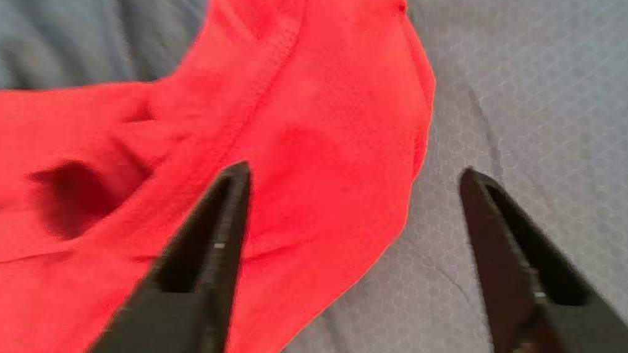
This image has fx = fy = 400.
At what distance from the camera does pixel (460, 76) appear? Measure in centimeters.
Looks like 22 cm.
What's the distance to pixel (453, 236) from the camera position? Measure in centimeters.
22 cm or so.
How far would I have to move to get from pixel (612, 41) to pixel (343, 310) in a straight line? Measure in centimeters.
The distance is about 21 cm.
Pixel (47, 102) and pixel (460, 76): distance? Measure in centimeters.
That's roughly 21 cm.
